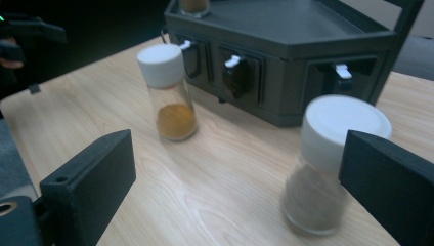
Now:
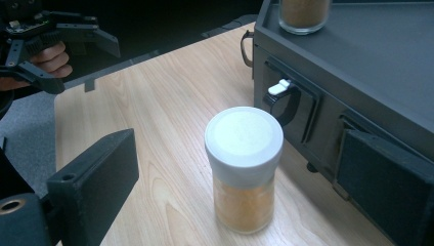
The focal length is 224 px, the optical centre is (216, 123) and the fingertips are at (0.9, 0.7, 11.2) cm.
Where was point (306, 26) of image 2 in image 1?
[197, 10]
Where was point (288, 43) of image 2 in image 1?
[185, 18]
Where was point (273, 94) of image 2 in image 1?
[182, 49]
